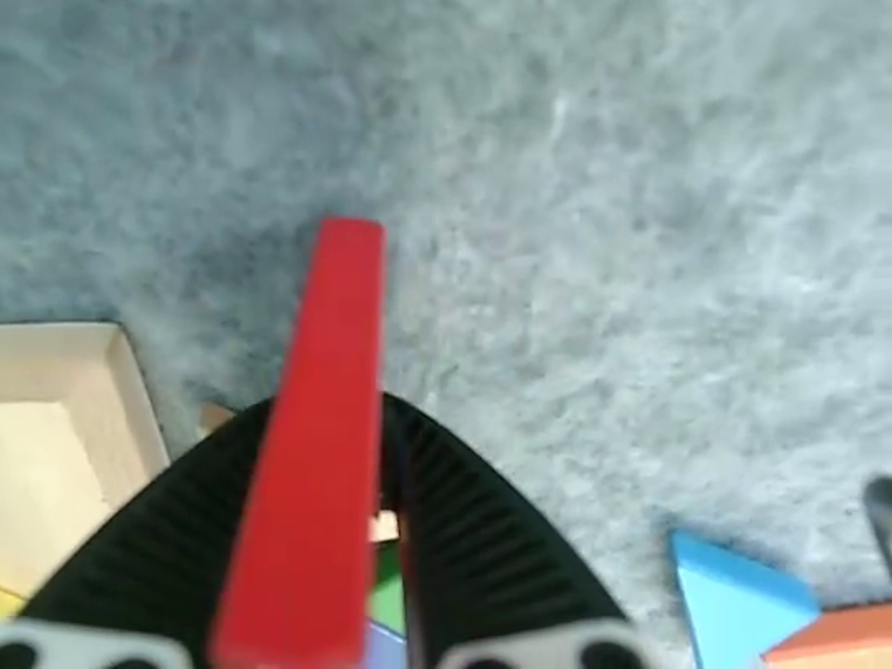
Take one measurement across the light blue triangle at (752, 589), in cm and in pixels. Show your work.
Physical size ≈ 2.4 cm
Edge pixels: (684, 607), (798, 578)
Size in the image = √((798 - 684)² + (607 - 578)²) = 118 px
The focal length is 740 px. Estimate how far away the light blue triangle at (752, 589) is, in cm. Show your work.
Distance = focal length · physical size / size in the image = 740 · 2.4 / 118 = 15.1 cm
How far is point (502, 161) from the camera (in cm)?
10.2
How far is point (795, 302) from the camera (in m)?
0.11
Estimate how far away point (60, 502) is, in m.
0.15
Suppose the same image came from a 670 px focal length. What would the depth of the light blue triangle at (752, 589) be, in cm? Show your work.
Distance = focal length · physical size / size in the image = 670 · 2.4 / 118 = 13.6 cm
